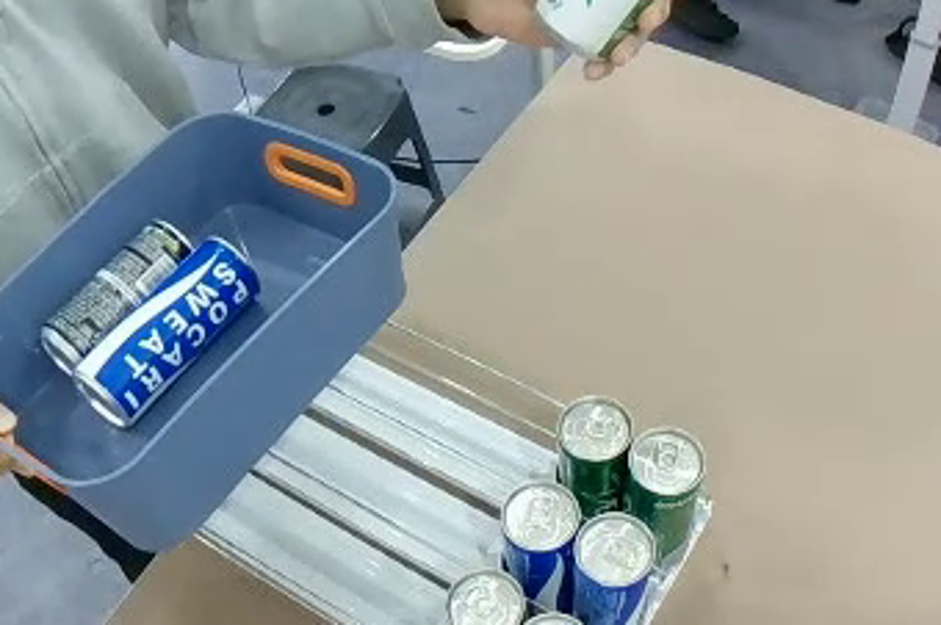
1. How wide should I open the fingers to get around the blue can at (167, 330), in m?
0.049 m
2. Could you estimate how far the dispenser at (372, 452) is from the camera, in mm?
Estimated at 837 mm.
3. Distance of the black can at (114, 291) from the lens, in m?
0.638 m or so.
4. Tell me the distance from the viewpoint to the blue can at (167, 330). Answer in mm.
It's roughly 619 mm from the lens.
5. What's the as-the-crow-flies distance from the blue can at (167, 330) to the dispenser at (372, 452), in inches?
roughly 10.2 in
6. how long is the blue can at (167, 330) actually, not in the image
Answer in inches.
About 5.4 in.
